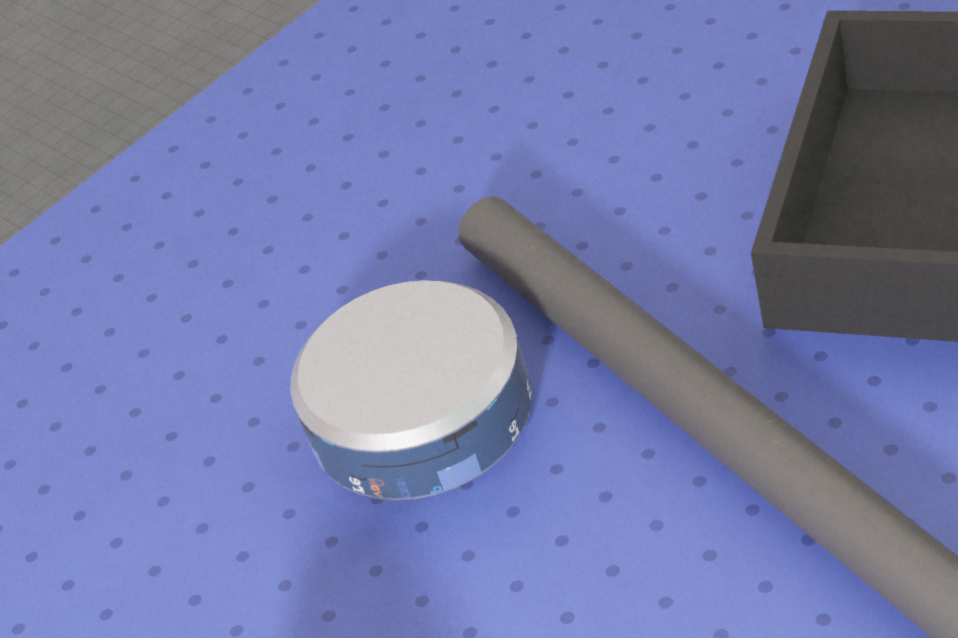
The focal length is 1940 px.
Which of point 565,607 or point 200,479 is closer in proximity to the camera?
point 565,607

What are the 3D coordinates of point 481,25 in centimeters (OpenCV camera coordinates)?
(0.1, -13.6, 90.0)

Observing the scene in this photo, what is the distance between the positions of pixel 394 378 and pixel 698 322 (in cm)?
12.0

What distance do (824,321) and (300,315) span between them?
212 millimetres

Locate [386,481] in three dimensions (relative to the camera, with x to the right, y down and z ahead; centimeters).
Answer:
(-3.3, 5.8, 68.9)

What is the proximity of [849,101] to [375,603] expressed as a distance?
0.970 ft

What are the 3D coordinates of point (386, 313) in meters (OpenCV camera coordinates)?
(-0.034, -0.002, 0.721)

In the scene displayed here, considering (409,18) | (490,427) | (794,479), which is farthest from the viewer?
(409,18)

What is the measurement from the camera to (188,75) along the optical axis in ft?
8.135

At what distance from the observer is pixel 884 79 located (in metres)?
0.794

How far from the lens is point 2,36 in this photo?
2647 millimetres

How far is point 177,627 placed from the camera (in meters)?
0.681

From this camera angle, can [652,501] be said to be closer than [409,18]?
Yes

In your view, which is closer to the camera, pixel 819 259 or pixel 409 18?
pixel 819 259

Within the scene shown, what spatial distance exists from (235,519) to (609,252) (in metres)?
0.183

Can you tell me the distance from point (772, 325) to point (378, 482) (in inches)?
6.20

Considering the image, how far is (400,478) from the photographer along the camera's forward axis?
0.687 m

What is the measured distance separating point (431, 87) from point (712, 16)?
12.9 centimetres

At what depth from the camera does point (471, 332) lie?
703 mm

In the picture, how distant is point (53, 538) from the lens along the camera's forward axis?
72.5 centimetres

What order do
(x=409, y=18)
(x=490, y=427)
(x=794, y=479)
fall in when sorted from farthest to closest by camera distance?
(x=409, y=18) > (x=490, y=427) > (x=794, y=479)

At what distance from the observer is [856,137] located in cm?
78.1

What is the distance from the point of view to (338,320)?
72.4 cm
